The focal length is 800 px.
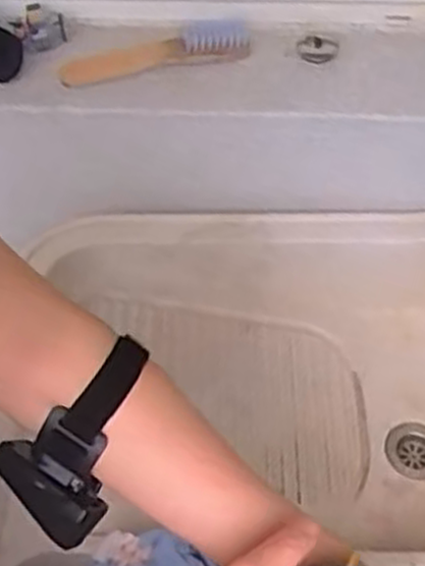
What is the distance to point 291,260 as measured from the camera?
900 millimetres

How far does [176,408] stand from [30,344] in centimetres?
9.4

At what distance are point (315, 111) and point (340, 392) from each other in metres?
0.307

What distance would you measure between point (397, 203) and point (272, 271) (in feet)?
0.521

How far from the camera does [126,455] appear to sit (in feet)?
1.480

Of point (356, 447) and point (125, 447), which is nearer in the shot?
point (125, 447)

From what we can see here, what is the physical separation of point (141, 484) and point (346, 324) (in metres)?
0.508

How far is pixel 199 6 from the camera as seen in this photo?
848 millimetres

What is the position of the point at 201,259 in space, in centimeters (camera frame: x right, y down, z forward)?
(-1.2, -2.7, 88.6)

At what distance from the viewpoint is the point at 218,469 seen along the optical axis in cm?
45.6

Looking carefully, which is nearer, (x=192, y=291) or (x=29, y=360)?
(x=29, y=360)

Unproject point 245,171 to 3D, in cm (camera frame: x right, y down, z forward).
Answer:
(3.5, -12.1, 85.3)

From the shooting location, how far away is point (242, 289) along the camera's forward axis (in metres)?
0.903

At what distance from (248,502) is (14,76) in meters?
0.562

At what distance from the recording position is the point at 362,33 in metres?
0.861

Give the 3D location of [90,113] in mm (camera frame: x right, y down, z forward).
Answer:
(-125, -174, 811)

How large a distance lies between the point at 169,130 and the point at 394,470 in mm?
423

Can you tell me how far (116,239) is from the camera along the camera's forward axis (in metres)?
0.882

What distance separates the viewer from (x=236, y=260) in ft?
2.922

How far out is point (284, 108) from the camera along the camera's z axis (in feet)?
2.614

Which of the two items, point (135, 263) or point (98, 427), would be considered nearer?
point (98, 427)
